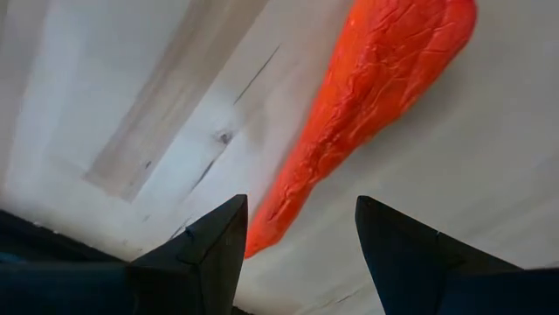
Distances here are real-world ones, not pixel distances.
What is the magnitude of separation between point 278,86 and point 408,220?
0.065 metres

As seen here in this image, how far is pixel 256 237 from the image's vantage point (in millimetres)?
129

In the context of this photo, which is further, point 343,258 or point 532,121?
point 343,258

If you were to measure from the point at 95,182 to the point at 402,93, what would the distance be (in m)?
0.142

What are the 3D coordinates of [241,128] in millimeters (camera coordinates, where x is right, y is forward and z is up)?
(-17, 119, 13)

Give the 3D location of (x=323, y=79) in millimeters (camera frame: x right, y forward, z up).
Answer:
(16, 106, 30)

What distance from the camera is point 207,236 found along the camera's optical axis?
71 millimetres

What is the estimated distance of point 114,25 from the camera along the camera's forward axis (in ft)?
0.320

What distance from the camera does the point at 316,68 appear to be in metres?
0.104

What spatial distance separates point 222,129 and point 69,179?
0.085 m

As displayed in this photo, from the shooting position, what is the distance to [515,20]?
93mm

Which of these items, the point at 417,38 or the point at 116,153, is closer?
the point at 417,38

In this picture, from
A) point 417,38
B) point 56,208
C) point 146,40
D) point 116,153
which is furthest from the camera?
point 56,208

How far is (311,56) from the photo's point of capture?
10.1 centimetres

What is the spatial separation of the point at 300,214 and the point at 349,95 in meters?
0.079

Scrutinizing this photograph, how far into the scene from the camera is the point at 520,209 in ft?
0.460

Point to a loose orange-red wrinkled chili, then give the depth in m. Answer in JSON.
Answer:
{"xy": [367, 104], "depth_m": 0.085}

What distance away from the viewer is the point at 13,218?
0.502 ft
